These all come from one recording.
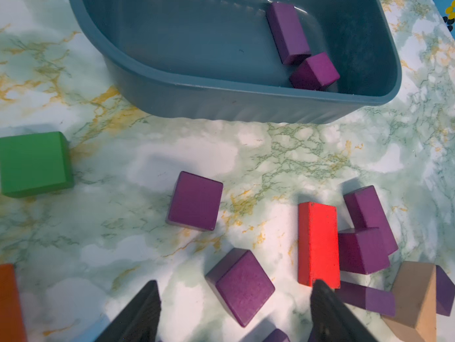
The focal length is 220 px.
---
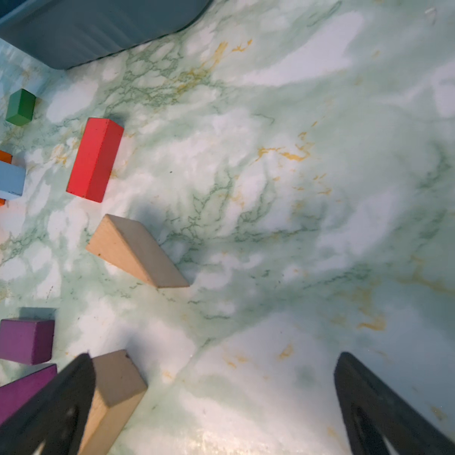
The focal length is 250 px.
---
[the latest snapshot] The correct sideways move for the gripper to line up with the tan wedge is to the left.
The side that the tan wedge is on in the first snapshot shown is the right.
